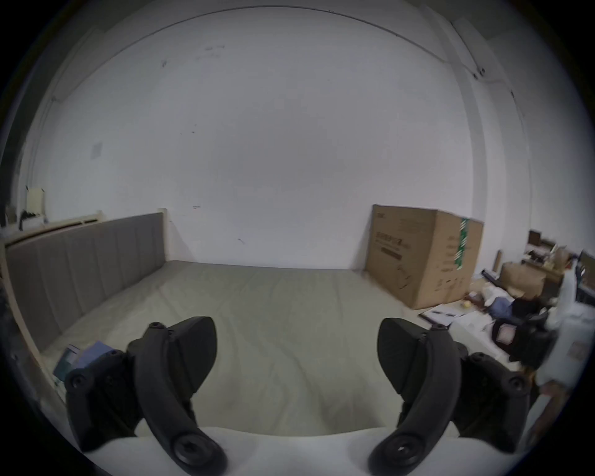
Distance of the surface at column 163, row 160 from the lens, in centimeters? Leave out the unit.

96.6

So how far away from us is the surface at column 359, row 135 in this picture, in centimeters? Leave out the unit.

109.5

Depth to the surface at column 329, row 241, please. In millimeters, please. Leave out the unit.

1227

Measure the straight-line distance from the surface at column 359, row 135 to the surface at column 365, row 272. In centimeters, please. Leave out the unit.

100.8

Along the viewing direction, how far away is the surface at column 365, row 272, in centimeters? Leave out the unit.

120.1

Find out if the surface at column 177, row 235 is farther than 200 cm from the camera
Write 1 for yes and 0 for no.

0

